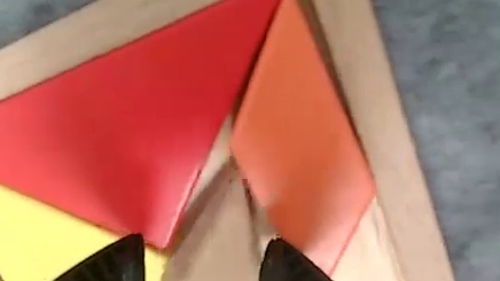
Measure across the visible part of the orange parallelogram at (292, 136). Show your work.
Physical size ≈ 2.5 cm
Edges: (236, 160), (346, 114)
Size in the image = √((346 - 236)² + (160 - 114)²) = 119 px
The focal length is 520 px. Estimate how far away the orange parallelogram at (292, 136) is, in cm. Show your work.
Depth = focal length · physical size / size in the image = 520 · 2.5 / 119 = 10.9 cm
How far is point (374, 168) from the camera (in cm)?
11.4
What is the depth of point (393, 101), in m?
0.107
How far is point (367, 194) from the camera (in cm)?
11.5
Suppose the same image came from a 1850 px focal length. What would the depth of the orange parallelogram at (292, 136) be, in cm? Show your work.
Depth = focal length · physical size / size in the image = 1850 · 2.5 / 119 = 38.9 cm
